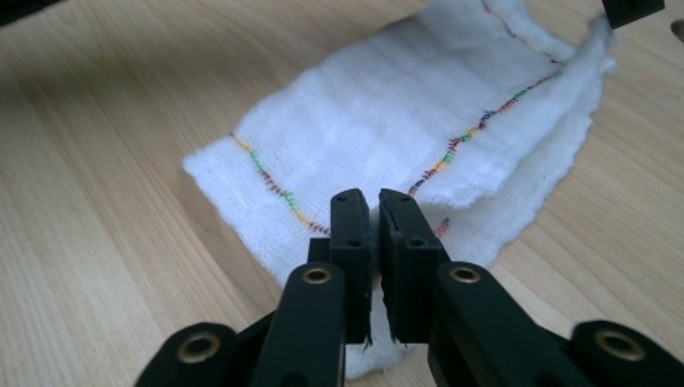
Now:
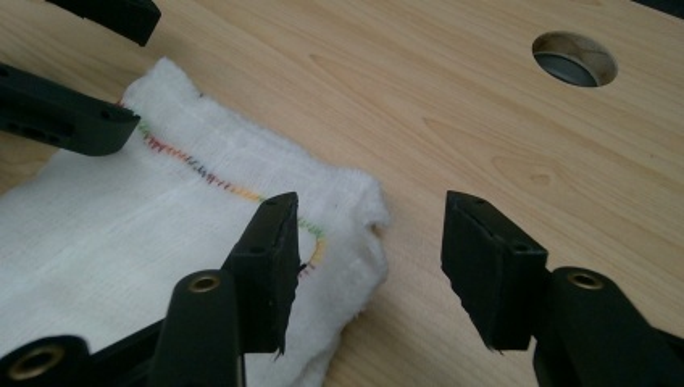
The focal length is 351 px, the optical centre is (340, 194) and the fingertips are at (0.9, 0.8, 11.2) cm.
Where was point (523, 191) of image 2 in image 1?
[663, 101]
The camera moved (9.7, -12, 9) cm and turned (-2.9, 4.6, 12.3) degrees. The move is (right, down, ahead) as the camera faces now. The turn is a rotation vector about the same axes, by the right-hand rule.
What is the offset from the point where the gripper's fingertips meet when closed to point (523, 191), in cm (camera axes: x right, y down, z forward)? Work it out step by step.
In image 1: (663, 101)
Lens distortion: small
Without the rotation = (663, 101) rotated by (2.9, -4.6, -12.3) degrees = (593, 27)
Parallax in y = 27 − 191 = -164 px
Pixels from centre = 27 − 194 = -167 px
Depth = (focal length × move down − pixels from centre × move ahead) / parallax = (351 × (-12) − (-167) × 9) / (-164) = (-4212 − (-1503)) / (-164) = -2709 / (-164) = 16.5 cm
Right of the camera = (x − centre x) × depth / focal length = (523 − 340) × 16.5 / 351 = 8.6 cm
Down from the camera = (y − centre y) × depth / focal length = (191 − 194) × 16.5 / 351 = -0.1 cm
From the fingertips = (right, down, depth) − fingertips = (8.6, -0.1, 16.5) − (0.9, 0.8, 11.2) = (7.7, -0.9, 5.3) cm
Would the fingertips close on that exact spot? no
